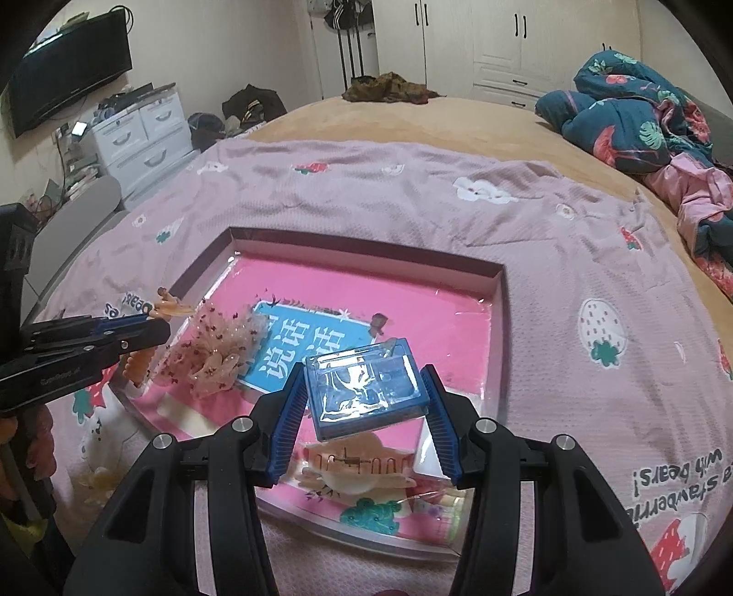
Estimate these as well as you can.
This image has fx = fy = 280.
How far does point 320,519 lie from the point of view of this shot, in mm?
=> 139 mm
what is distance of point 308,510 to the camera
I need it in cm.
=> 14 cm
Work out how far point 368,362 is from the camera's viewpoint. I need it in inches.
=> 4 in
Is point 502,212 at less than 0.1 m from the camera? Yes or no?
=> no
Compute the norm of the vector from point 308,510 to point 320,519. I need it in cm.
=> 1 cm
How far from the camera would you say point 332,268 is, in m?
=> 0.29 m
